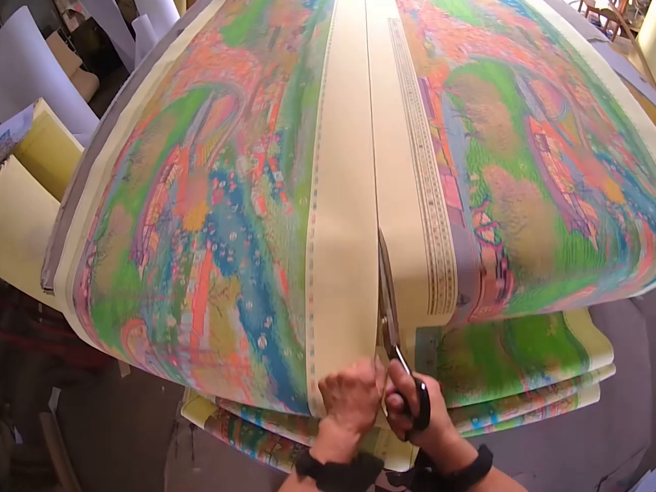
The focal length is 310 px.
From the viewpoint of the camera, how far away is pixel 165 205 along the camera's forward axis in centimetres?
53.6

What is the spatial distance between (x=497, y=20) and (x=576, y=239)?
78.8 centimetres

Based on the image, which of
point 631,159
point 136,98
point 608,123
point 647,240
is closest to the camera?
point 647,240

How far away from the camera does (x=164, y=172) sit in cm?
57.8

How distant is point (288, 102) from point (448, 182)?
36.1 centimetres

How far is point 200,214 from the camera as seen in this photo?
1.656 ft

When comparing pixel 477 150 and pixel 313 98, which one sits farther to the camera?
pixel 313 98

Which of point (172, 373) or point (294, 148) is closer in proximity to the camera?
point (172, 373)

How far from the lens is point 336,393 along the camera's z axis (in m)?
0.316

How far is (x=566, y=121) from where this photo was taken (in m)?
0.465

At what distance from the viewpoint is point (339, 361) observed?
36.9cm

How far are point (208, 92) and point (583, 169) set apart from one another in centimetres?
85.8

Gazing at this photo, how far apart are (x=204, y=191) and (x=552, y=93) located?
762mm

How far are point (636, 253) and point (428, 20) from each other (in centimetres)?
81.3

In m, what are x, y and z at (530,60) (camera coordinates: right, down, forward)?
(0.496, -0.479, 0.566)

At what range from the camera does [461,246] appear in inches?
15.33

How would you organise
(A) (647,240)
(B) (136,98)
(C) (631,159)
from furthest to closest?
1. (B) (136,98)
2. (C) (631,159)
3. (A) (647,240)

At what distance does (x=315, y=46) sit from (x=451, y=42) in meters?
0.348

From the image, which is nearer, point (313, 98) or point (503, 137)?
point (503, 137)

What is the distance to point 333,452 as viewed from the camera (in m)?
0.275

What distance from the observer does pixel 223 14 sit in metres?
0.937

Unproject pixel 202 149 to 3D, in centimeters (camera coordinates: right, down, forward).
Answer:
(-26.5, -19.2, 58.4)

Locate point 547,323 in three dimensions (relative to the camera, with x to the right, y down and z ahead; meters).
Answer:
(0.712, 0.268, 0.824)
